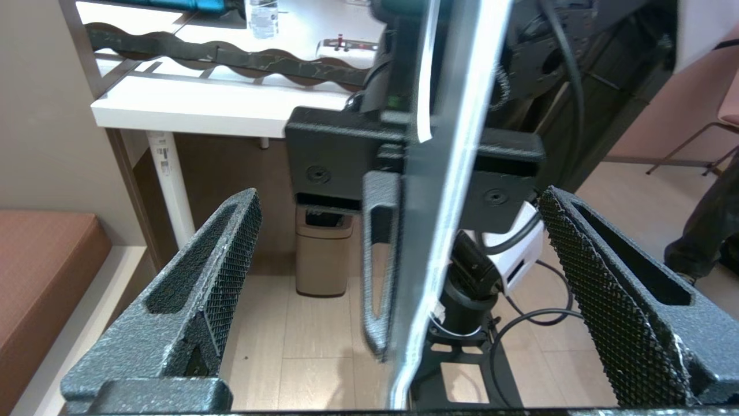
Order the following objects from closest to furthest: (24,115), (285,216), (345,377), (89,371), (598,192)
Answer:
(89,371)
(24,115)
(345,377)
(285,216)
(598,192)

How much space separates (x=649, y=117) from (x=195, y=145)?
7.594 ft

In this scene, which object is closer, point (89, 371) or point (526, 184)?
point (89, 371)

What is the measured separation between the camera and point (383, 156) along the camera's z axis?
17.8 centimetres

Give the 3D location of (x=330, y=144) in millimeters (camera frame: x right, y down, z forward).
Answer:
(-19, -34, 181)

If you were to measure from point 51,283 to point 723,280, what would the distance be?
2151 mm

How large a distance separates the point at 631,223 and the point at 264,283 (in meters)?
1.653

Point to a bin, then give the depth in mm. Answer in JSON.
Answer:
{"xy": [324, 248], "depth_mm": 1035}

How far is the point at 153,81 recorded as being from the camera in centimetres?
61.0

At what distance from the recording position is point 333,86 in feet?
2.177

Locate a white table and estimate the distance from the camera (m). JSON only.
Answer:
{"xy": [219, 104], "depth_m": 0.578}

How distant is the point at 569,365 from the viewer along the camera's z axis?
1.135 metres

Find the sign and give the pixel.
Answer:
(444, 203)

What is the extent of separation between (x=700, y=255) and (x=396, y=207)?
5.421 ft

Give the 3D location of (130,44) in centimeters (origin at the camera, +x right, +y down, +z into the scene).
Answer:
(-38.6, -27.5, 60.3)

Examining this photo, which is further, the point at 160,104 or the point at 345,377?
the point at 345,377

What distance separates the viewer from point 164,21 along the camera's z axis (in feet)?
2.574

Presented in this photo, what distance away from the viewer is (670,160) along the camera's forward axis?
7.153 ft

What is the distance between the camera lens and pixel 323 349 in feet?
3.431

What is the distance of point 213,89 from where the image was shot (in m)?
0.615
